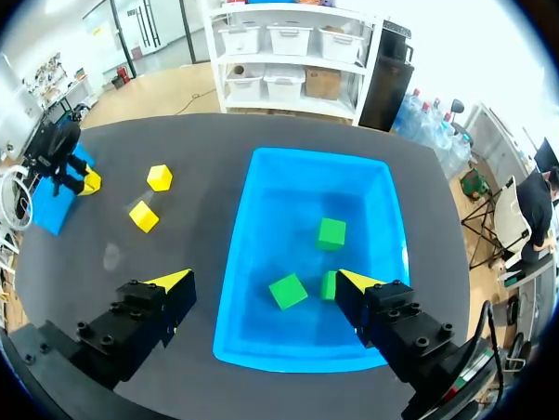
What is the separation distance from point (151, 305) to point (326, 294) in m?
0.16

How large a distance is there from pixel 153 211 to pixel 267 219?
0.603ft

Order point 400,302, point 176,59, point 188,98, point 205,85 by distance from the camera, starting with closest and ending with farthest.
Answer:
point 400,302 → point 188,98 → point 205,85 → point 176,59

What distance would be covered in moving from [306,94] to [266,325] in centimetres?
159.6

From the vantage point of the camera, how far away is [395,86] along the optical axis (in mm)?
1079

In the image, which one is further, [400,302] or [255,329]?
[255,329]

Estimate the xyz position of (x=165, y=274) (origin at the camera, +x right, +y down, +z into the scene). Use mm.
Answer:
(-150, 87, 219)

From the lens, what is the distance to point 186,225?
25.6 cm

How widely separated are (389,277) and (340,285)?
3.79 inches

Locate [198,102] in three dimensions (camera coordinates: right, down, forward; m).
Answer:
(-0.815, -1.083, 1.649)

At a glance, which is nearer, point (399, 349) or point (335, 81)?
point (399, 349)

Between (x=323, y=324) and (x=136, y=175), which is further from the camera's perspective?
(x=136, y=175)

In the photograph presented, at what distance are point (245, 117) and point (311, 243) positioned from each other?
29.1 cm

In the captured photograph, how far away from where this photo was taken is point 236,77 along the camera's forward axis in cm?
115.5

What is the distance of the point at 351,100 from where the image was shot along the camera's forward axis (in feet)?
4.61

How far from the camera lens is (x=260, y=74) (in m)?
1.21

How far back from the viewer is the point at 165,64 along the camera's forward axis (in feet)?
7.56

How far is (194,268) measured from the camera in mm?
227

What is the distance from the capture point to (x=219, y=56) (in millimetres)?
1069

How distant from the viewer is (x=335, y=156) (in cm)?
22.2

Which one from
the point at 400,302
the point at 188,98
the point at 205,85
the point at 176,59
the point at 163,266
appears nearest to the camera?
the point at 400,302

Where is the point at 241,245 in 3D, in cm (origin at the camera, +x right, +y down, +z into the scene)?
(-3.5, 3.3, 17.9)

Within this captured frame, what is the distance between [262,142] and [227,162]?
72 millimetres
